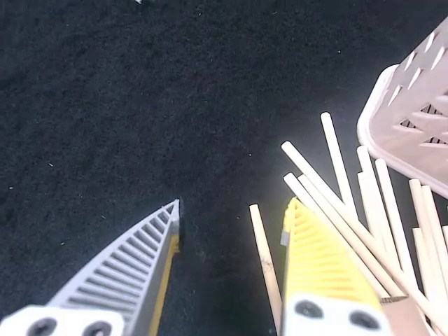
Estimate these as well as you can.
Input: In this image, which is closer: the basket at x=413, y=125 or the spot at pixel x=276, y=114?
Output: The basket at x=413, y=125.
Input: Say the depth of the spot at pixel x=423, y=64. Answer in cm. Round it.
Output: 16 cm.
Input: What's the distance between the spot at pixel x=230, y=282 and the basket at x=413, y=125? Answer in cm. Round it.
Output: 13 cm.
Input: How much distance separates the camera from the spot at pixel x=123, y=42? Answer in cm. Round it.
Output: 21 cm.
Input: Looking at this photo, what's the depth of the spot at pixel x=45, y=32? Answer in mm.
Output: 207 mm.
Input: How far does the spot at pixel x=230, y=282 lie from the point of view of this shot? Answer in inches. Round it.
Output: 6 in.
